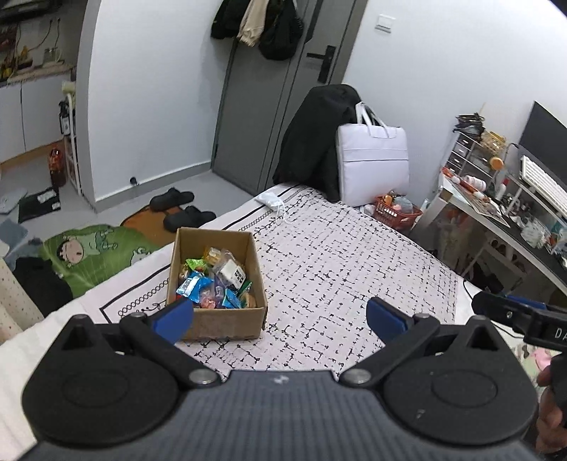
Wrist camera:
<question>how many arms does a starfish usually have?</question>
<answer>Most starfish have five arms.</answer>
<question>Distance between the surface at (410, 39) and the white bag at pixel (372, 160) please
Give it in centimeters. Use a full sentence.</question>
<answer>The distance of the surface at (410, 39) from the white bag at pixel (372, 160) is about 67.7cm.</answer>
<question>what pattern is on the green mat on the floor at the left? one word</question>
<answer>Camouflage</answer>
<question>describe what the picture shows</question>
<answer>A gripper with two black jaws faces an open box of small packets on a black-and-white patterned sheet, with bags by a grey door and a cluttered desk on the right.</answer>
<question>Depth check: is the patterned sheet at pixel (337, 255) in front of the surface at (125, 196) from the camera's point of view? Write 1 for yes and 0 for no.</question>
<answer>1</answer>
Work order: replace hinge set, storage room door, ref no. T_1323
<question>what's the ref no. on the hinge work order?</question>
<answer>The ref no. is T_1323.</answer>
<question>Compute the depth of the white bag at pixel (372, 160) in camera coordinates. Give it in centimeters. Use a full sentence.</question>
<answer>Measured from the camera, the white bag at pixel (372, 160) is 86.9cm away.</answer>
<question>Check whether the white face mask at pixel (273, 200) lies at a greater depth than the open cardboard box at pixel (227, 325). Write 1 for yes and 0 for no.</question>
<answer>1</answer>
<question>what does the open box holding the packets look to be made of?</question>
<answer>Brown cardboard</answer>
